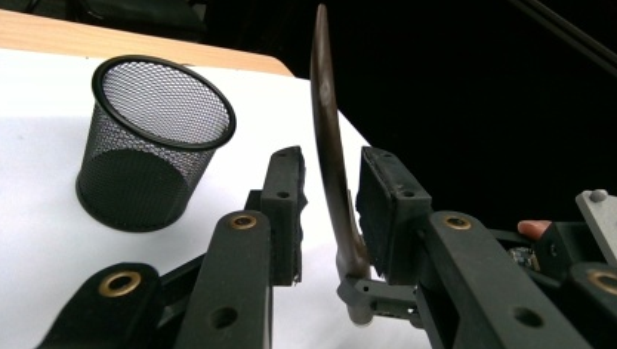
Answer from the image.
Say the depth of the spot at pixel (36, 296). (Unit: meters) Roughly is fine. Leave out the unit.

0.18

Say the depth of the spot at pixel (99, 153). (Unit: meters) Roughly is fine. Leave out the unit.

0.20

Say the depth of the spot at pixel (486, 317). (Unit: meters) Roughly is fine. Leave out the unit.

0.05

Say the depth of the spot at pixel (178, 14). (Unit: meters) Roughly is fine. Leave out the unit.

1.01

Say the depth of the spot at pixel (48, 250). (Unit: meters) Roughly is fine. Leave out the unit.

0.20

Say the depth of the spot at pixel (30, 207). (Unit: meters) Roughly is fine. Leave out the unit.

0.21

